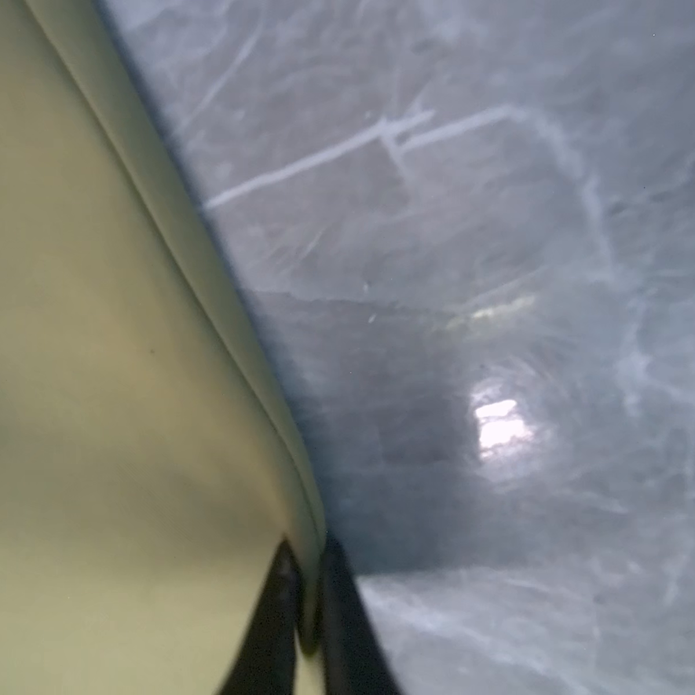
Lateral offset, tool tip to the olive cloth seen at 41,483?
Left: 0.061m.

Looking down the gripper's axis, how far ahead of the tips is the olive cloth?
0.006m.

Based on the wrist camera, what up or down move of the end effector aligns it with the olive cloth?
Up: 0.018m.

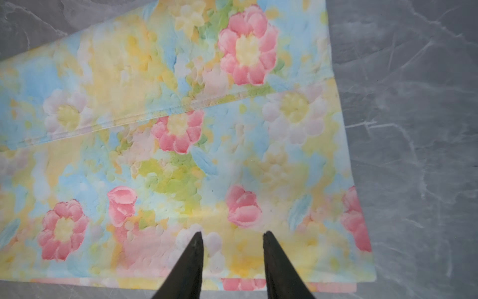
Lateral offset, tool tip to the cloth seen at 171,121?
Left: 0.050m.

Looking down the gripper's axis, how far ahead of the tips is the cloth?
0.073m.

Based on the wrist camera, what up or down move of the end effector aligns it with the cloth?
Up: 0.040m.

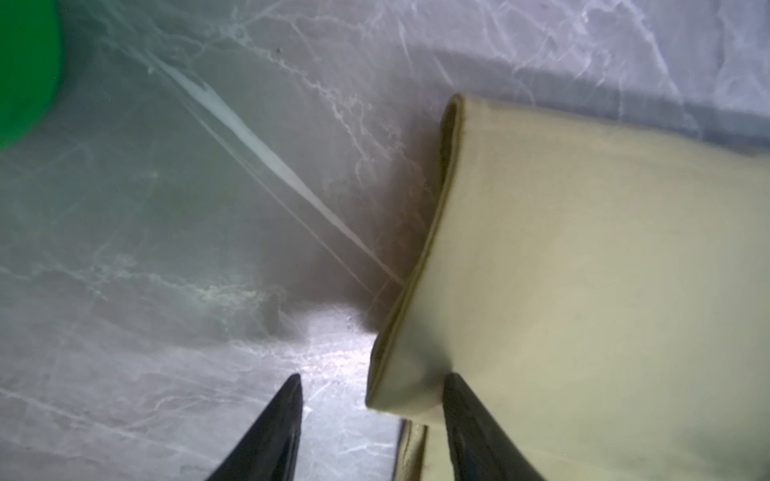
Lateral offset, tool tip to the cloth seen at 586,291?
Right: 0.082m.

Looking down the gripper's axis, how far ahead of the tips is the cloth seen at 586,291?
0.021m.

Based on the wrist camera, what up or down move of the end effector aligns it with the cloth seen at 586,291?
Up: 0.024m.

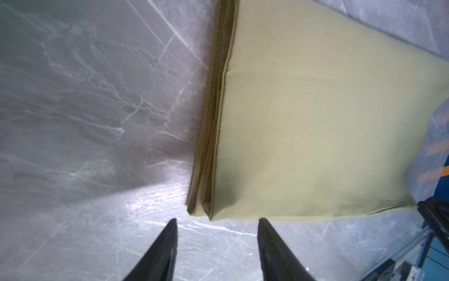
Lateral offset, tool tip to the cloth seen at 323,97?
Right: 0.092m.

Looking down the gripper's axis, how far ahead of the tips is the cloth?
0.073m.

Based on the wrist camera, what up or down move of the end effector aligns it with the cloth?
Up: 0.056m.

